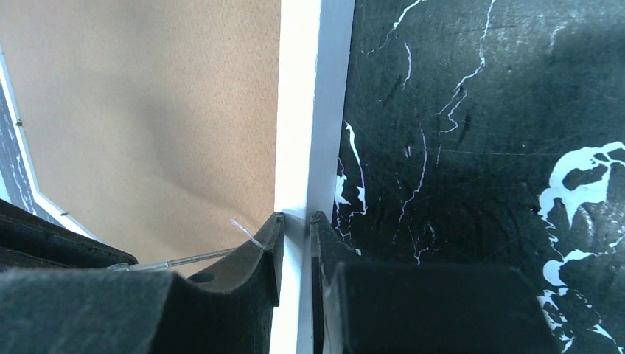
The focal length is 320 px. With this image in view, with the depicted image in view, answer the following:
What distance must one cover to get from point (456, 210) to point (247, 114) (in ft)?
0.36

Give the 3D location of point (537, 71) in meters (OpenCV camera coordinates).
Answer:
(0.072, -0.035, 0.101)

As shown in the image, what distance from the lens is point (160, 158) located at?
0.752 ft

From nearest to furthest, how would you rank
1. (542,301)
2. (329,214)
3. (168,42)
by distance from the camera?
(542,301), (329,214), (168,42)

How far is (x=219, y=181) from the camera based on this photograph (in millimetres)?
196

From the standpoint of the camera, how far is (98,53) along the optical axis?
0.24m

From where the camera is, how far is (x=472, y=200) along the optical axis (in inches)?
4.85

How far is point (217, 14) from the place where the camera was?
15.9 centimetres

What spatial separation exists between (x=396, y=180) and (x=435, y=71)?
1.82 inches

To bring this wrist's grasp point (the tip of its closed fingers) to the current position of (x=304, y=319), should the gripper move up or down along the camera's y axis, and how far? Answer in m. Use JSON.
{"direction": "down", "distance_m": 0.057}

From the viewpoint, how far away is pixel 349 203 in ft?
0.52

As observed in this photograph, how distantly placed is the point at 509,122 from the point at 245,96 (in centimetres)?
11.9

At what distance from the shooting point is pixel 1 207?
4.99 inches

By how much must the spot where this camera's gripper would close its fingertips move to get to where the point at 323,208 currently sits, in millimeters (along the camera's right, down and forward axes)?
(13, -4, 5)

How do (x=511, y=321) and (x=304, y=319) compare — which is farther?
(x=304, y=319)

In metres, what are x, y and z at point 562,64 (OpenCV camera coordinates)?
(0.077, -0.036, 0.097)

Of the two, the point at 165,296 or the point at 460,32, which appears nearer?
the point at 165,296

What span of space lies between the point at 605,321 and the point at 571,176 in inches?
2.03

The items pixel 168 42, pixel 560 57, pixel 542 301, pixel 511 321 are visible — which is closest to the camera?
pixel 511 321

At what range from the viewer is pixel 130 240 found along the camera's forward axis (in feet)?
0.97

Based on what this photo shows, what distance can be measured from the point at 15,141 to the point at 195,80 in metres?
0.51

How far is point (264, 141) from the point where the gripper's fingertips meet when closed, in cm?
4.4

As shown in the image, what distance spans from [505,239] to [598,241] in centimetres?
2.6

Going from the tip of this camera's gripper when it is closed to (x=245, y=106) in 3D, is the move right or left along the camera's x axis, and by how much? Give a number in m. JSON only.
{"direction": "left", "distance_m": 0.027}

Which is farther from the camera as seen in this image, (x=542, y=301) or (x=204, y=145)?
(x=204, y=145)

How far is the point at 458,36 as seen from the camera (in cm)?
11.2

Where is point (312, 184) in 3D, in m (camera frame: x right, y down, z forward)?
(0.000, 0.002, 0.143)
